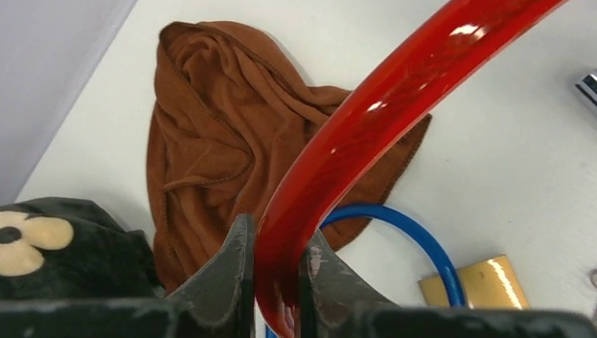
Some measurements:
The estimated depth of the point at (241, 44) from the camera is 43.1 cm.
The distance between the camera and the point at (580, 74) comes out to 30.8 cm.
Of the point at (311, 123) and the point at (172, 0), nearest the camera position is the point at (311, 123).
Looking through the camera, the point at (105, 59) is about 58.6 cm away.
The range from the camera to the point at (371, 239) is 36.0 cm.
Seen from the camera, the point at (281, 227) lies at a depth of 9.7 cm.
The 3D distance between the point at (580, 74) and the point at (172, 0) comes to 46.6 cm.
